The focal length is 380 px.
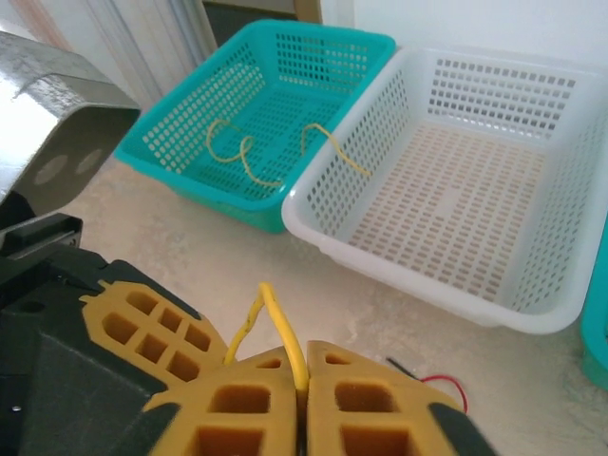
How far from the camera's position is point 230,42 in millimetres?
598

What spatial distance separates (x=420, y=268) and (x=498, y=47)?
14.00 inches

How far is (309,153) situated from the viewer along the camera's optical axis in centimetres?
41.7

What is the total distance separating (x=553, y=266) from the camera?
32.8cm

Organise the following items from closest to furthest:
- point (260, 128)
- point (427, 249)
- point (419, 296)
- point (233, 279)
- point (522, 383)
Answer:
1. point (522, 383)
2. point (419, 296)
3. point (427, 249)
4. point (233, 279)
5. point (260, 128)

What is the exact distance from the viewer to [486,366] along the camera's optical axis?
0.356 metres

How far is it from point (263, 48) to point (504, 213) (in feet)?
1.507

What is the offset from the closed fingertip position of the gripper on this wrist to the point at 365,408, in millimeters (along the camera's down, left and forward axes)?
(2, -12, -20)

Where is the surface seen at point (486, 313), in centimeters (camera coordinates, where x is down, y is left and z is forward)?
(6.6, -14.0, 28.2)

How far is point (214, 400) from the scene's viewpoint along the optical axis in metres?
0.067

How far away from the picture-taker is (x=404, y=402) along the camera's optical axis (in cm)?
6.4

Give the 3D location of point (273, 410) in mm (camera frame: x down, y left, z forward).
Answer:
(31, 5, 62)

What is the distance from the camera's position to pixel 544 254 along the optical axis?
35.9 cm

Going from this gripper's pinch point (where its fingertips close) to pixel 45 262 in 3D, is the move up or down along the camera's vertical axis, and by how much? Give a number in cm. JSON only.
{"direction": "up", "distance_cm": 2.2}

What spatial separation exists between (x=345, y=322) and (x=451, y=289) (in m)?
0.141

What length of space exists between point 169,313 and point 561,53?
1.931ft

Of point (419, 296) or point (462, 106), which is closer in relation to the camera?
point (419, 296)

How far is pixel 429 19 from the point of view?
0.559 m

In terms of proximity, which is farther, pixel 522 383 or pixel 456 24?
pixel 456 24

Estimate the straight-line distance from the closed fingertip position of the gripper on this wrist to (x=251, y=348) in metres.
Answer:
0.331

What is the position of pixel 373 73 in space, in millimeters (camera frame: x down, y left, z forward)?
(-199, -94, 487)

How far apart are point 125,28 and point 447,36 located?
20.80 inches

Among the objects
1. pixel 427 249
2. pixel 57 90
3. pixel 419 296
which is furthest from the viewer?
pixel 427 249

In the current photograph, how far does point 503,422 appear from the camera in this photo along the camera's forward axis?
0.328 metres

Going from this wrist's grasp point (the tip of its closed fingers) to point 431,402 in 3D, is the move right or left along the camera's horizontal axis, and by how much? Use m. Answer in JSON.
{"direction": "right", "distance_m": 0.022}

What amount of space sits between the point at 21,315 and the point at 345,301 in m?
0.349
